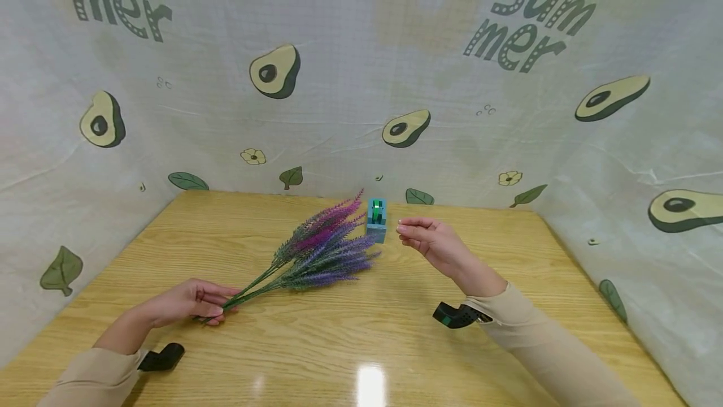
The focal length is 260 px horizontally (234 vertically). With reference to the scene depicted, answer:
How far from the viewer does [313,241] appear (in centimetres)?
45.3

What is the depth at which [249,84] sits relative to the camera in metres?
0.480

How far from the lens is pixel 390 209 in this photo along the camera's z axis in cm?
70.7

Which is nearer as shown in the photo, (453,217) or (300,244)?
(300,244)

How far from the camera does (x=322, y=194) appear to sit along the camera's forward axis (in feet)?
2.357

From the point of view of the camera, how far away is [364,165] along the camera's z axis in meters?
0.631

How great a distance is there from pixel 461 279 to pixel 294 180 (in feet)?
1.607

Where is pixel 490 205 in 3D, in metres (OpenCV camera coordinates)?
(0.361, 0.005, 0.718)

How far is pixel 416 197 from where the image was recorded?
2.334ft

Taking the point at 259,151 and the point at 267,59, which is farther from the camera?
the point at 259,151

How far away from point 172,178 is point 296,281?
0.482 metres

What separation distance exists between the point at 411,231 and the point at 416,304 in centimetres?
19.8

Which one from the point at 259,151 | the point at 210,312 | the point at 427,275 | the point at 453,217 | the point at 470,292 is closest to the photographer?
the point at 470,292

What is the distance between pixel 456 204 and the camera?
28.23 inches

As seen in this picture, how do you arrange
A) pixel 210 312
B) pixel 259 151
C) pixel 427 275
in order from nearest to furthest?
1. pixel 210 312
2. pixel 427 275
3. pixel 259 151

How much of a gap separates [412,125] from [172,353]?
1.930ft

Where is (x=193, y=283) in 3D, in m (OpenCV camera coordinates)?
(-0.268, 0.142, 0.416)

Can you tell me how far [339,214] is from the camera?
0.468 m

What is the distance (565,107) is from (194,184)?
2.917ft

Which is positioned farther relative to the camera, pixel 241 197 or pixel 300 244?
pixel 241 197

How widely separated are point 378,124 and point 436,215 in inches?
12.51

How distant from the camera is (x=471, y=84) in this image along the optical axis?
471mm

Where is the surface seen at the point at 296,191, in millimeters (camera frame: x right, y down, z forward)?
(-176, -37, 715)
